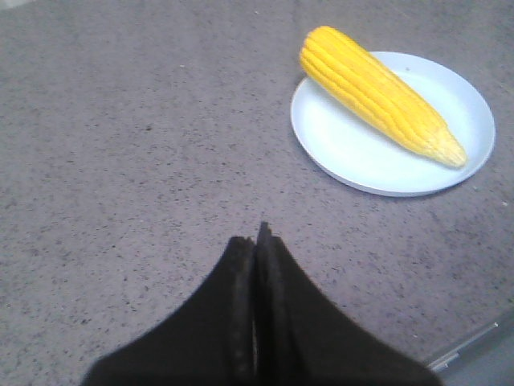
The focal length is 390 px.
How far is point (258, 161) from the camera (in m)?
0.375
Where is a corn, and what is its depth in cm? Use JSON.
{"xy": [354, 76], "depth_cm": 36.0}
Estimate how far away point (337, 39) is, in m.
0.373
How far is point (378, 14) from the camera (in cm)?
50.9
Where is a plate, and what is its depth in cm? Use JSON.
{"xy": [347, 148], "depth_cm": 37.2}
